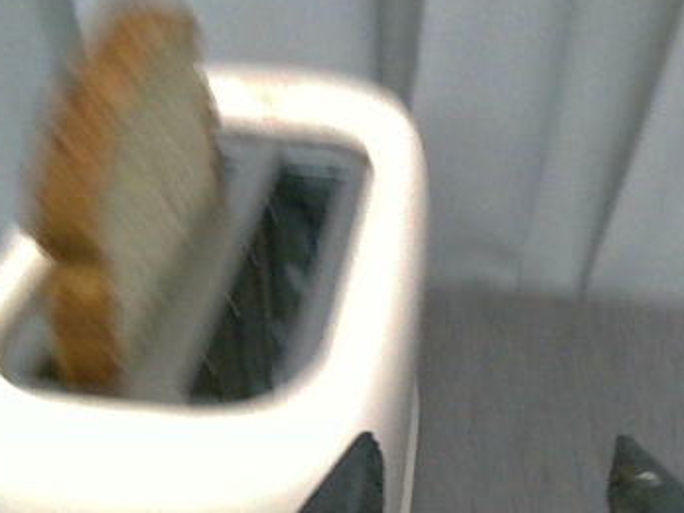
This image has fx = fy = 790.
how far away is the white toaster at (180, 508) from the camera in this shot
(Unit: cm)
18.3 cm
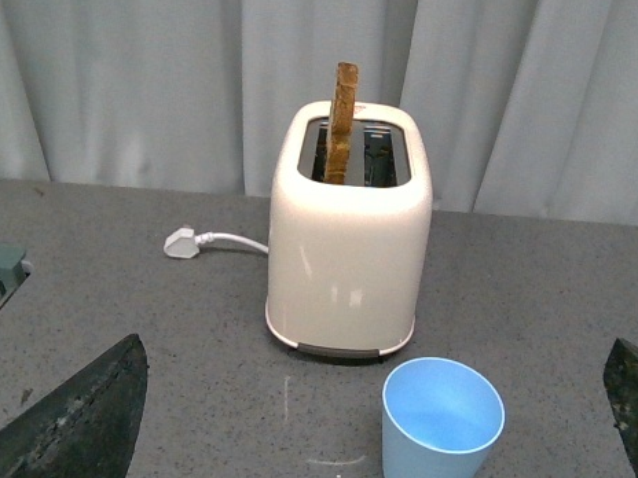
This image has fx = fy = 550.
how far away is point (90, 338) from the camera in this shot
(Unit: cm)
49.7 cm
